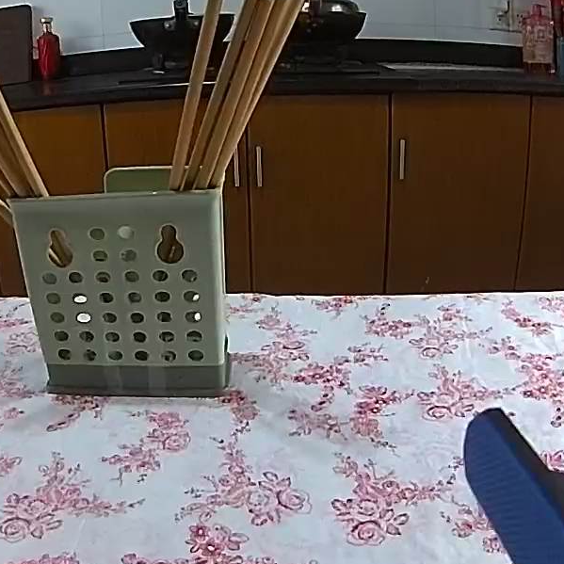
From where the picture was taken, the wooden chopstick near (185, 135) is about 30.1 cm away.
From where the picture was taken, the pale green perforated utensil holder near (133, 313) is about 36.2 cm away.
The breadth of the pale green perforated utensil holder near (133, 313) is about 12.7 cm.
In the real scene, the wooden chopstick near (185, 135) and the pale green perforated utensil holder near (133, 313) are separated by 12.2 cm, point to point.
